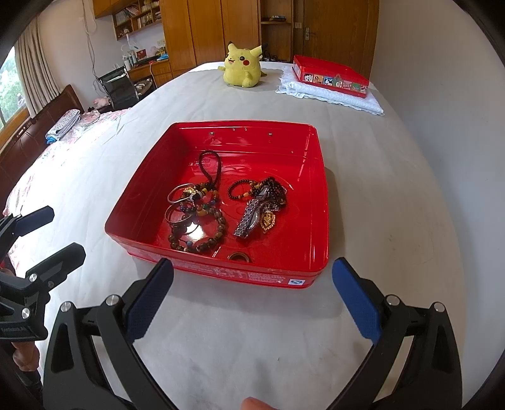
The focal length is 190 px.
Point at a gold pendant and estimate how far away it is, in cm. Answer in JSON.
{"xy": [267, 222], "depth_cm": 25.2}
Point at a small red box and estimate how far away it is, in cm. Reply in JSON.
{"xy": [290, 255], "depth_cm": 22.9}
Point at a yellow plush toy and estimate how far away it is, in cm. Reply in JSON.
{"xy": [242, 70], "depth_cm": 49.9}
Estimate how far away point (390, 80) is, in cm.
122.2
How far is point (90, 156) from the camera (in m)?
0.393
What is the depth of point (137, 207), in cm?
23.8
